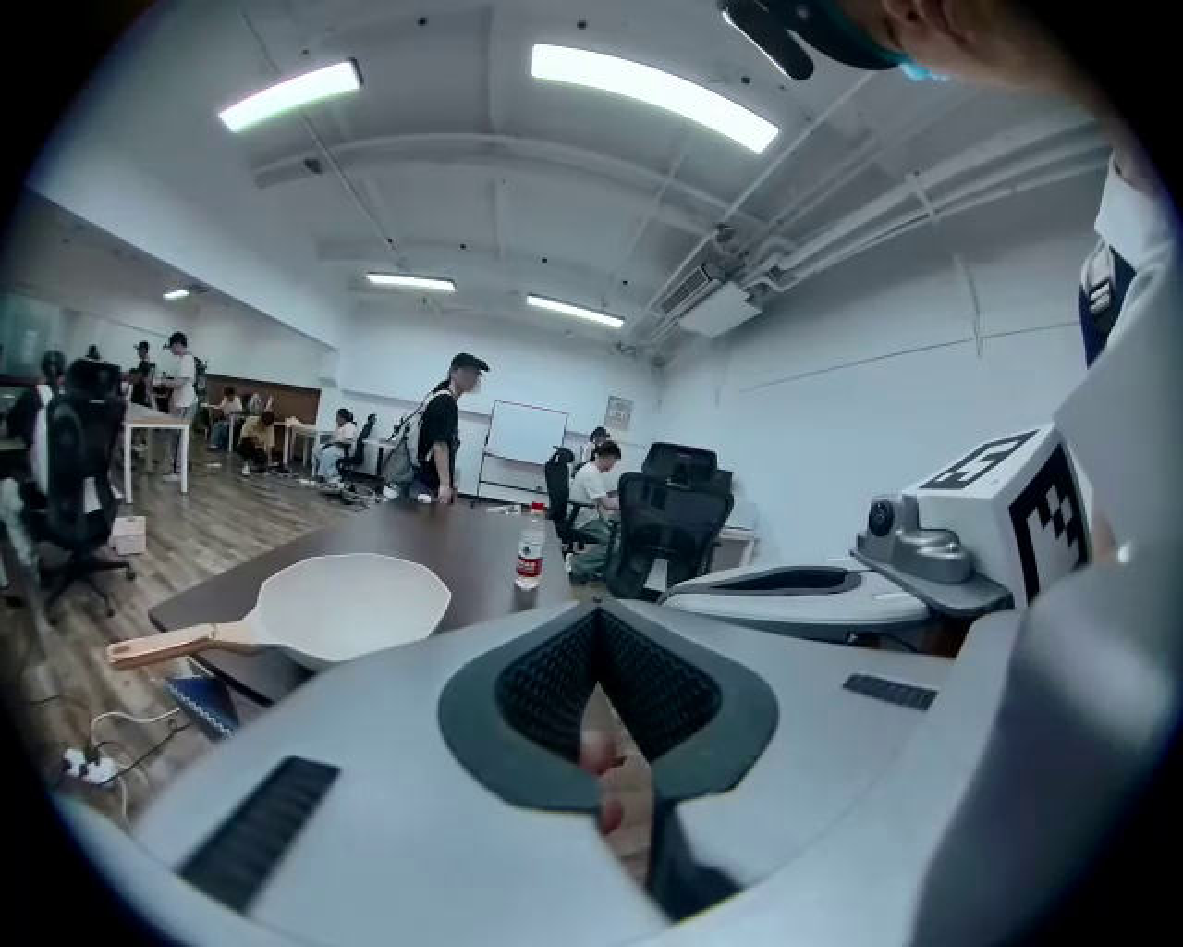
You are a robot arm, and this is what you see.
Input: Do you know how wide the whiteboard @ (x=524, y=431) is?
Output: Best guess: 133.9 centimeters.
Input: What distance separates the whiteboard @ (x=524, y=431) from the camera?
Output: Around 492.4 centimeters.
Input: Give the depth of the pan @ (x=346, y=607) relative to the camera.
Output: It's about 40.7 centimeters away.
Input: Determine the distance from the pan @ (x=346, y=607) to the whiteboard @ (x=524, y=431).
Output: The distance is about 467.3 centimeters.
